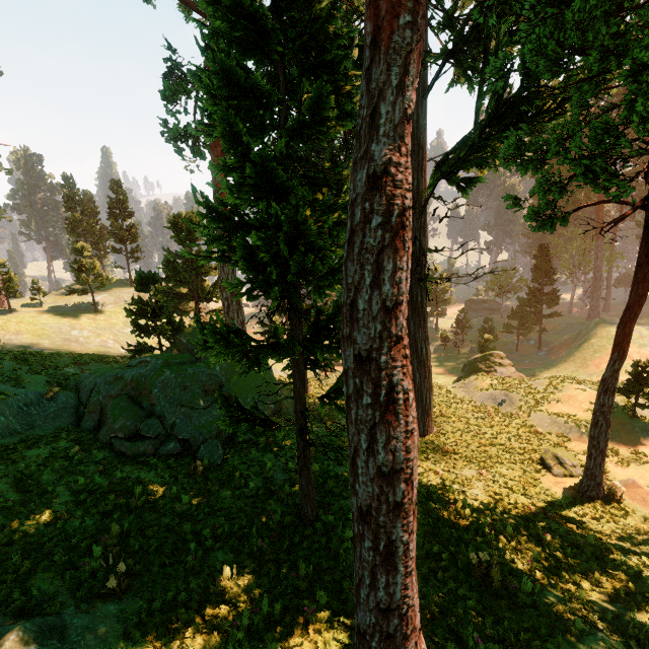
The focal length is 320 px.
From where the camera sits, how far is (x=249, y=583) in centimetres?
729

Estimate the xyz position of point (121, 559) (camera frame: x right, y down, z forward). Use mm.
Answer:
(-4406, 5087, 7031)

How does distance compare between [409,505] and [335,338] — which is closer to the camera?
[409,505]

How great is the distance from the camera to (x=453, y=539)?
28.9ft

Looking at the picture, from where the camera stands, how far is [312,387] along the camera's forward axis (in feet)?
117

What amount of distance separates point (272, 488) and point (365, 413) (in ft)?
29.2

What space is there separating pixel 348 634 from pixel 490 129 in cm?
1880

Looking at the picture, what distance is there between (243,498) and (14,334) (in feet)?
118

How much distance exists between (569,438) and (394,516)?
19641mm

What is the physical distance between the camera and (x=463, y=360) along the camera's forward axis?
50.0 meters

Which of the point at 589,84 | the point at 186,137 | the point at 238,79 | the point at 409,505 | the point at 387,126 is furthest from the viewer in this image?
the point at 186,137

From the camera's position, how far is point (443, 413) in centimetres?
2525

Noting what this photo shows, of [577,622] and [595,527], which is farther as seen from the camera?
[595,527]

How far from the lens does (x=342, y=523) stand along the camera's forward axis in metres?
9.43

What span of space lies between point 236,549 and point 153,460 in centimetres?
582

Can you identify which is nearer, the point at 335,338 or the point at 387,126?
the point at 387,126

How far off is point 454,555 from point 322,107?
1080cm

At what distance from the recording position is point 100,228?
203 ft

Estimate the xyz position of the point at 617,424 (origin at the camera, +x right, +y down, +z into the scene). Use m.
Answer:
(17.10, 5.84, 18.97)

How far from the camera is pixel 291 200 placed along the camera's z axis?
5.45 m

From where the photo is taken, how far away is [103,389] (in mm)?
15711

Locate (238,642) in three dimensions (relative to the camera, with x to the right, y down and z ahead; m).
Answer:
(-1.57, 5.82, 5.95)

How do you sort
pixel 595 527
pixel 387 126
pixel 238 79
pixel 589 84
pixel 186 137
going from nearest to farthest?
pixel 387 126, pixel 238 79, pixel 589 84, pixel 595 527, pixel 186 137
